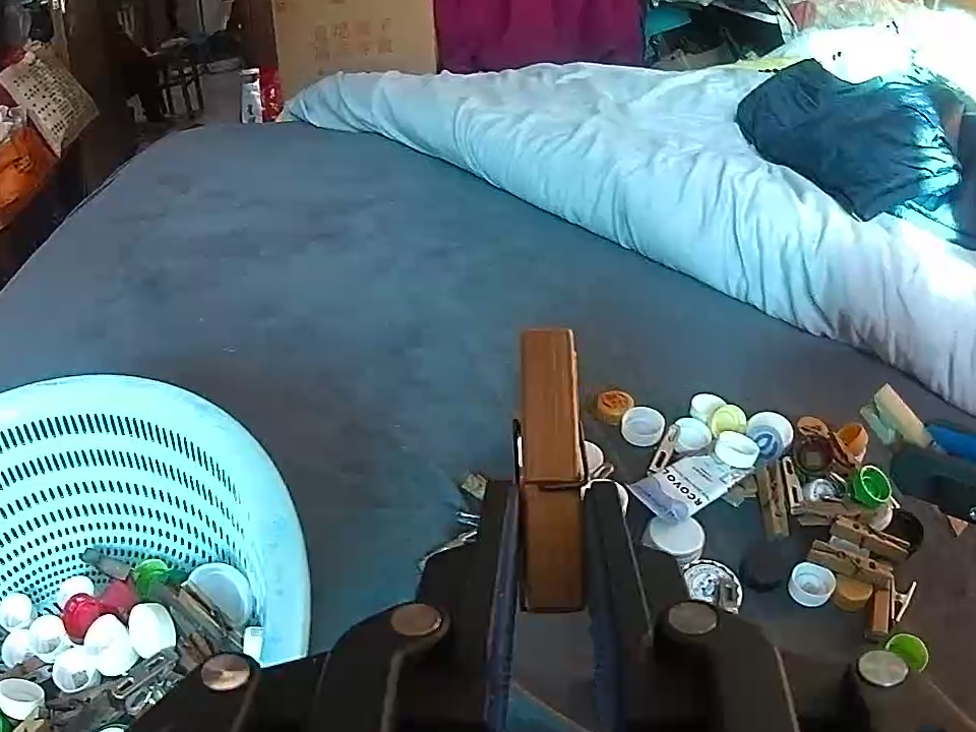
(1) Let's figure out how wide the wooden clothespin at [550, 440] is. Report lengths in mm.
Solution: 12 millimetres
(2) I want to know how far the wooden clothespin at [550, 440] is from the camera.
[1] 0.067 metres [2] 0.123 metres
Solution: [2]
